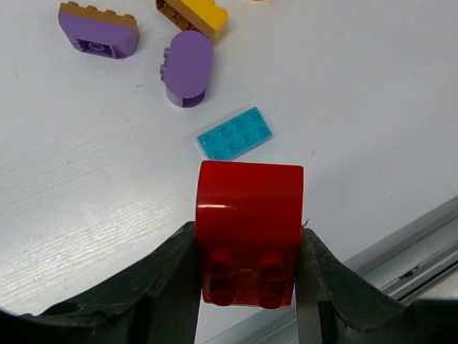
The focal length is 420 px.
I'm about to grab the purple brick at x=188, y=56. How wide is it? 4.1 cm
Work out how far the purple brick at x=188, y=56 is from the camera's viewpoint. 36.7 cm
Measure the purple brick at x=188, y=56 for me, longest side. 6.8 cm
